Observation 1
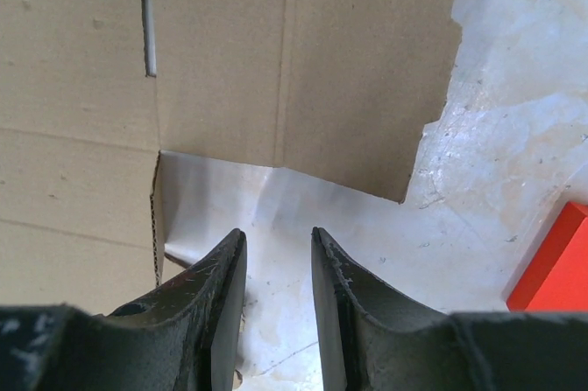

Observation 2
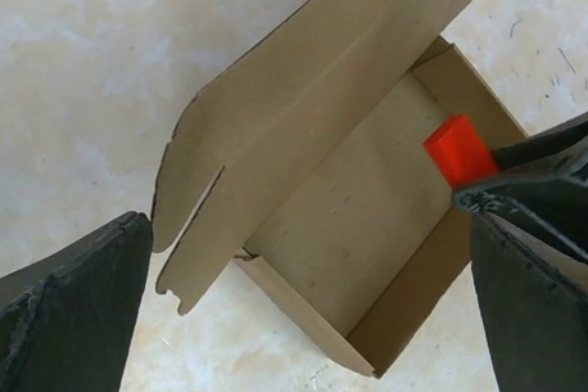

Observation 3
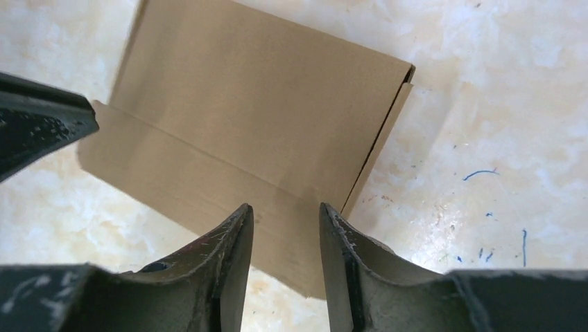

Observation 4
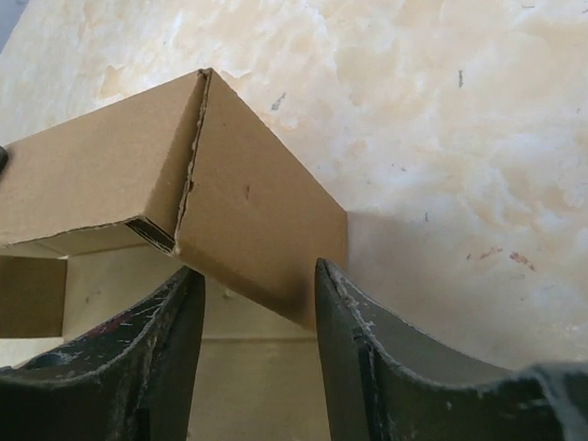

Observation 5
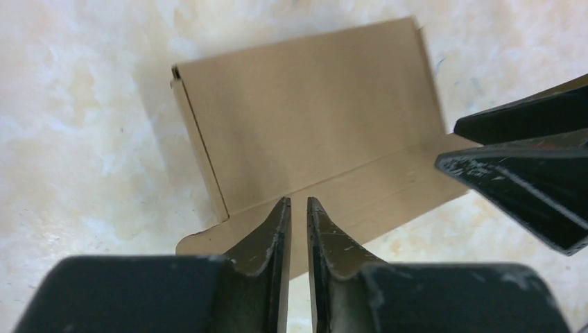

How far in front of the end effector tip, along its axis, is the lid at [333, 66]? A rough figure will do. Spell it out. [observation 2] Three inches.
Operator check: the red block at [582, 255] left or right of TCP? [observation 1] Right.
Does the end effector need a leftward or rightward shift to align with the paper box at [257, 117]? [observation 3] Left.
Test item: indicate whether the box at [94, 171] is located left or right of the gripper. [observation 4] Left.
